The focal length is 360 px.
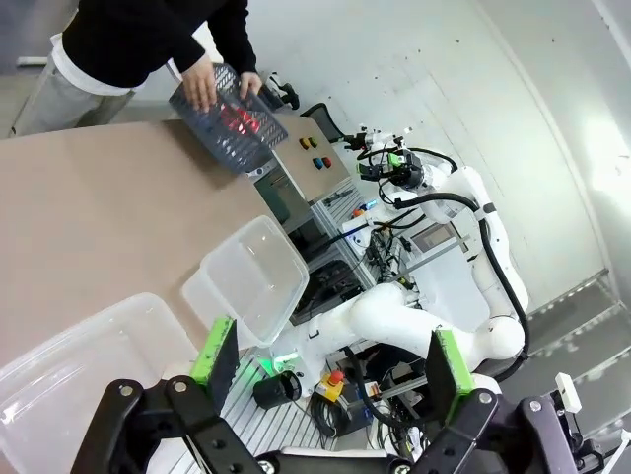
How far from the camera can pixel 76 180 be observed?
1.872 feet

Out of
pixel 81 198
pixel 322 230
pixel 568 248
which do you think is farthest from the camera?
pixel 568 248

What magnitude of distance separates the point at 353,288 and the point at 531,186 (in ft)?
7.424

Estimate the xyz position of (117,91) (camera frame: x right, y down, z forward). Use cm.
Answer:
(-53.5, -40.7, 80.3)

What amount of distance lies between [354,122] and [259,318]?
3.115 metres

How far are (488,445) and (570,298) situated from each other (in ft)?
13.978

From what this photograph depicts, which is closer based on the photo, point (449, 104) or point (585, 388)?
point (585, 388)

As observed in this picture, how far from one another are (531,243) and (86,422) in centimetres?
389.8

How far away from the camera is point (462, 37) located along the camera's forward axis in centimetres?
290.5

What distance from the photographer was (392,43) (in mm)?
3165

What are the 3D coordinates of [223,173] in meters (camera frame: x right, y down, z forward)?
(-0.275, -0.204, 1.024)

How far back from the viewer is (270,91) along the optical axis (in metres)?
3.437

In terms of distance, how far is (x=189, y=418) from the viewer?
0.083 metres

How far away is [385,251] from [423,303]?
0.539 metres

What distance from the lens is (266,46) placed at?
329.7cm

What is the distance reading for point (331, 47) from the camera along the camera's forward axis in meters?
3.347

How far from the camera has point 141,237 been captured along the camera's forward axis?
656mm

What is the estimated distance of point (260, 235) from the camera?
1005 mm

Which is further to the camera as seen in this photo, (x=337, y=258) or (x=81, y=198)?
(x=337, y=258)

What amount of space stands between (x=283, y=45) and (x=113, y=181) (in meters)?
3.339

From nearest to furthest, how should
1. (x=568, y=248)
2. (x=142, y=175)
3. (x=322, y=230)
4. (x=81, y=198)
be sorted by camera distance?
(x=81, y=198), (x=142, y=175), (x=322, y=230), (x=568, y=248)

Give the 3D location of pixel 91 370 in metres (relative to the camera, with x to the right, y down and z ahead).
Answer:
(-0.337, 0.192, 0.438)

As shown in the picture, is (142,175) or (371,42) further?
(371,42)
